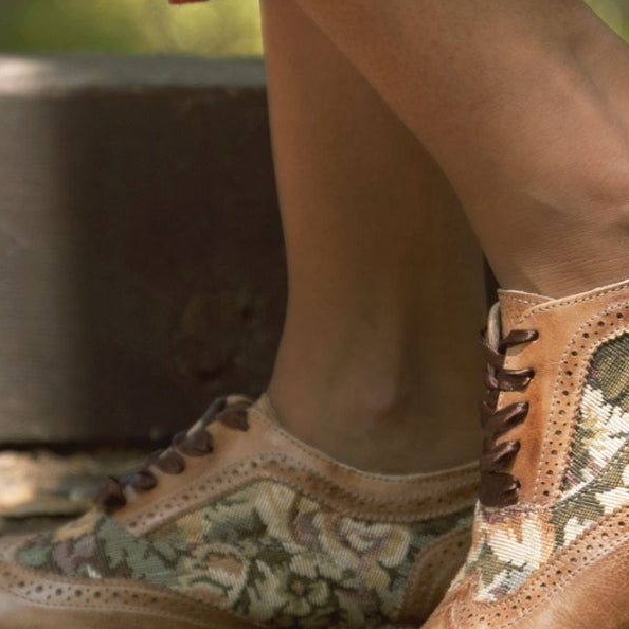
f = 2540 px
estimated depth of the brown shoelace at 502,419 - 87.5 cm.
